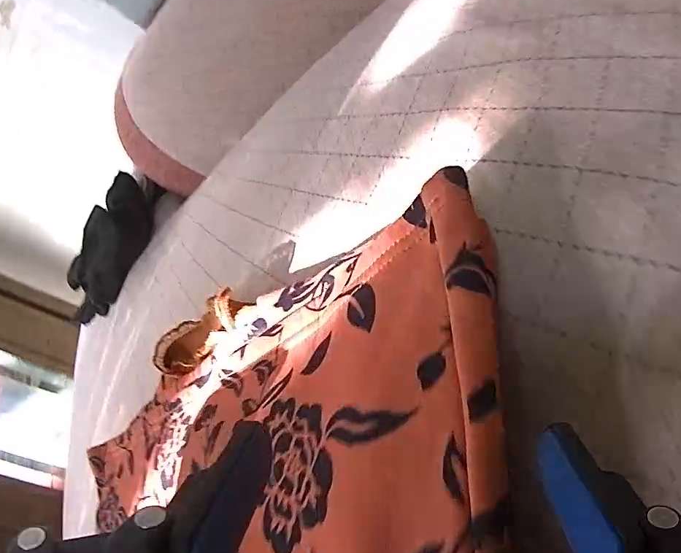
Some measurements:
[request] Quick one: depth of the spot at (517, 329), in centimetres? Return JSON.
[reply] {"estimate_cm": 16.2}
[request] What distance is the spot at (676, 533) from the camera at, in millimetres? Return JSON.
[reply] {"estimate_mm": 55}
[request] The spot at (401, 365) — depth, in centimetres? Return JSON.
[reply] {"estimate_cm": 16.4}
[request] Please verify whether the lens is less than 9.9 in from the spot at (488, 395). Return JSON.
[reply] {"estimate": true}
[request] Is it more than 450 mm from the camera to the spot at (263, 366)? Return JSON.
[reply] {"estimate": false}
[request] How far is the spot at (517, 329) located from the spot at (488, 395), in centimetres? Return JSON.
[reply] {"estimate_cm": 4.4}
